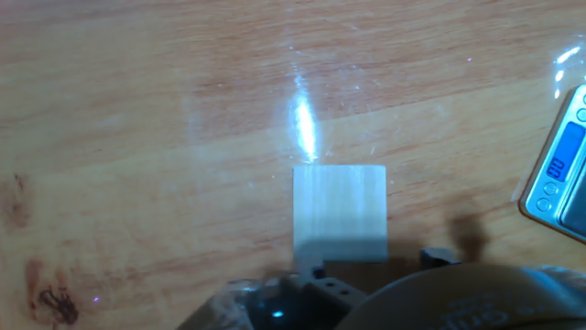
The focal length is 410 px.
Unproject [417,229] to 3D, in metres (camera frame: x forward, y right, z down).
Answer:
(0.315, 0.090, 0.047)

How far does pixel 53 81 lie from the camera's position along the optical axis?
0.33 m

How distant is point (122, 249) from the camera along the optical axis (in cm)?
31.9

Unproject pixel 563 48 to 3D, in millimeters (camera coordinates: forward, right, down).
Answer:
(319, 203, -92)

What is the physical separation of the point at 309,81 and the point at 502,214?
178 millimetres

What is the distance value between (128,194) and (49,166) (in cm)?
6.6

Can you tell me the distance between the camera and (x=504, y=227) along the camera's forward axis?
313 mm

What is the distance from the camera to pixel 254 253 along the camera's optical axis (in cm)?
31.7

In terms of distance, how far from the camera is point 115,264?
1.045 feet

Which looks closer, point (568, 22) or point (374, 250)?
point (374, 250)

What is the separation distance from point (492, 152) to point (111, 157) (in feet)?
0.96

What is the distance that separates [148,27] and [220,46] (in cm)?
5.8

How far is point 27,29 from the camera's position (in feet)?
1.08

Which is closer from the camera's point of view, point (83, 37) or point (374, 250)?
point (374, 250)

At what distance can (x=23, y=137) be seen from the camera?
12.78 inches

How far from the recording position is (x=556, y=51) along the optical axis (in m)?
0.32

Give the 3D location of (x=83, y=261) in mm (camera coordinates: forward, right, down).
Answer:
(319, -165, 72)

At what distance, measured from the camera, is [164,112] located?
32.3 centimetres

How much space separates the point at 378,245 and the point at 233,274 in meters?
0.12

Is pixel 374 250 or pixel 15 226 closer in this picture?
pixel 374 250

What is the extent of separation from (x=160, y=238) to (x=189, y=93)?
11.5cm
